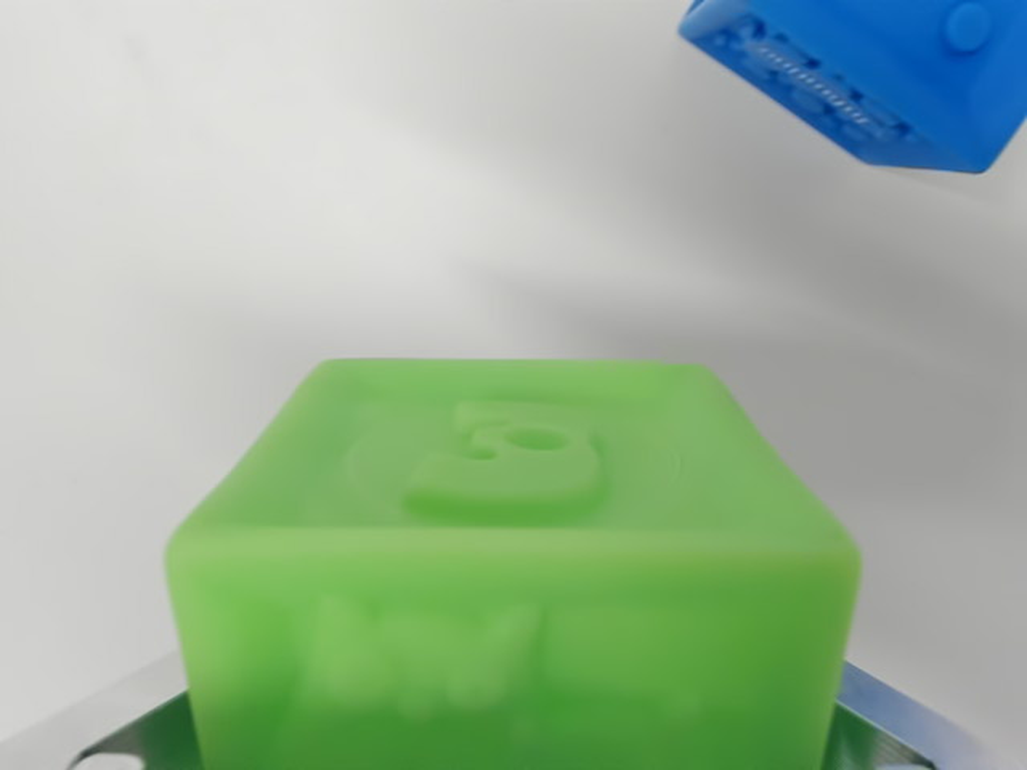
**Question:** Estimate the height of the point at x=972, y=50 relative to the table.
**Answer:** 4.9 centimeters

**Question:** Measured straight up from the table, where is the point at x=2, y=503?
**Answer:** 0.0 centimeters

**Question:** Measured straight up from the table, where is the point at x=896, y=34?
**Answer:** 4.8 centimeters

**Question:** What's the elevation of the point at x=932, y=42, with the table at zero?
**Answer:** 4.8 centimeters

